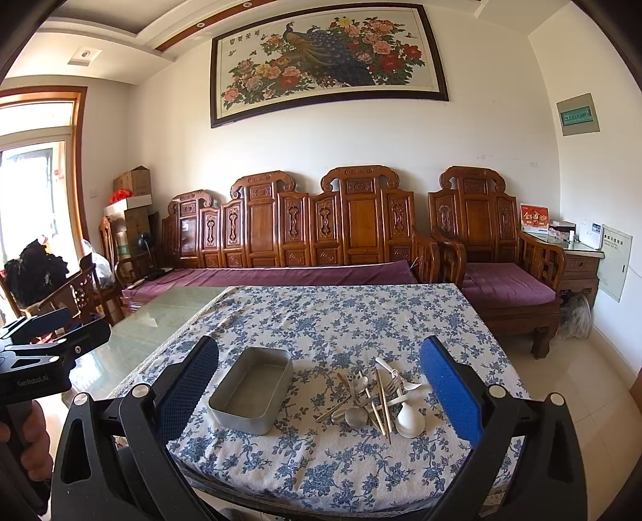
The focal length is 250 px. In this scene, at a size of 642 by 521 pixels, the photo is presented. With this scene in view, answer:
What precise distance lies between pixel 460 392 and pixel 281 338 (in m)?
0.648

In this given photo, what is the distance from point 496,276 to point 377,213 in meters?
0.848

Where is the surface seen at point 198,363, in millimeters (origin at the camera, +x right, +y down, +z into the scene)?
(-52, 41, 93)

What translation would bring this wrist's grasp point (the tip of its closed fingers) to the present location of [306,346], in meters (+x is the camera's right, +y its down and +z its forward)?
(-0.035, 0.166, 0.509)

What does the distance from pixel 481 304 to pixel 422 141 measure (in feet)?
3.723

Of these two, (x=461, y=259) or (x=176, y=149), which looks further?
(x=176, y=149)

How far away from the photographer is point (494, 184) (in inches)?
52.72

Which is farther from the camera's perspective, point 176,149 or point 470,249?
point 176,149

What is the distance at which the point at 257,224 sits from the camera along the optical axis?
1.740 metres

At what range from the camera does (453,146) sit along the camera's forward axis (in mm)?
1365

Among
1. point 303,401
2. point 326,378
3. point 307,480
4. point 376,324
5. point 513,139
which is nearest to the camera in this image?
point 307,480

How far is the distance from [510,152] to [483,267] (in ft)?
3.086

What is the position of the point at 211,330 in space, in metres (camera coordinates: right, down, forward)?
(-0.354, 0.197, 0.738)

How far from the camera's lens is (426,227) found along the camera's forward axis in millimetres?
1571

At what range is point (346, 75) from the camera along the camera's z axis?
1.335 meters

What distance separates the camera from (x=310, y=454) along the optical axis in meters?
0.329

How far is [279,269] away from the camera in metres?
1.644

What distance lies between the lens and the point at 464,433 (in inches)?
2.48

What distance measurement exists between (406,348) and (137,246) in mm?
2181

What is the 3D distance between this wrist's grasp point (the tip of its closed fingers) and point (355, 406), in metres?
0.365

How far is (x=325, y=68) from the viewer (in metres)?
1.338

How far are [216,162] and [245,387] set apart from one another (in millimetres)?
1810

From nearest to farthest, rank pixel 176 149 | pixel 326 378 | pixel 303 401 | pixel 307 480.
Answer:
pixel 307 480 < pixel 303 401 < pixel 326 378 < pixel 176 149

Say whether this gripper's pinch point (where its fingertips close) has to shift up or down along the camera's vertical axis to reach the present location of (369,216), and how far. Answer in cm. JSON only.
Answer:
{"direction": "up", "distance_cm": 39.1}

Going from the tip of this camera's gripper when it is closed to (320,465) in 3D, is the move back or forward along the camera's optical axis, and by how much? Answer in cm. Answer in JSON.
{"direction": "forward", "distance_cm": 17.9}

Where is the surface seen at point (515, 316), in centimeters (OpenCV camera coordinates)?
(94.7, 22.3, 90.0)
